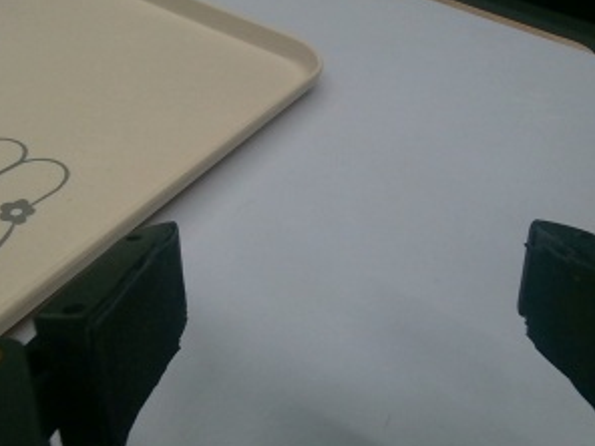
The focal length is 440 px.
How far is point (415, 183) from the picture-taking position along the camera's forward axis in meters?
0.22

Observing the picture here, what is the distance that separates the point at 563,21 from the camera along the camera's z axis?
4.617ft

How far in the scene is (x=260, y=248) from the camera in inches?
6.74

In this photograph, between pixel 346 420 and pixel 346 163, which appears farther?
pixel 346 163

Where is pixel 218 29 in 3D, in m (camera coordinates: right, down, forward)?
(-0.052, -0.127, 0.286)

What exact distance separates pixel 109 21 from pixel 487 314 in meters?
0.27

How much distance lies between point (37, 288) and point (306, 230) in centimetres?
9.6

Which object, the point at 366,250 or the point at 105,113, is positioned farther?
the point at 105,113

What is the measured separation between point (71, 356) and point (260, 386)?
79mm

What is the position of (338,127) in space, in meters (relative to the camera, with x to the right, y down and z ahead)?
(0.023, -0.053, 0.239)

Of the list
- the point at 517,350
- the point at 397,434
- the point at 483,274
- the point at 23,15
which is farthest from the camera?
the point at 23,15

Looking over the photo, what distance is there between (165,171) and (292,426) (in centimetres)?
11.6

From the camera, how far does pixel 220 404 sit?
12.8 cm

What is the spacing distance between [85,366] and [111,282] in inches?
0.54

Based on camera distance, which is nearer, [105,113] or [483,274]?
[483,274]

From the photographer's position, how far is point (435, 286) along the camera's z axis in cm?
17.2

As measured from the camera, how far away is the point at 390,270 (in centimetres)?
17.4

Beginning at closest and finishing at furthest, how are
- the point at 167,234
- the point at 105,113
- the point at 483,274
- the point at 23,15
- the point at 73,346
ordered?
the point at 73,346, the point at 167,234, the point at 483,274, the point at 105,113, the point at 23,15

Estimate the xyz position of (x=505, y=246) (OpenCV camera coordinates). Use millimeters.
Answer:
(95, 11, 195)

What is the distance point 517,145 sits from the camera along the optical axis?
259 millimetres

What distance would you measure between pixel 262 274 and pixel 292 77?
5.71 inches

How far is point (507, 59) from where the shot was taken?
0.35m

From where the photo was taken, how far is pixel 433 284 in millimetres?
173
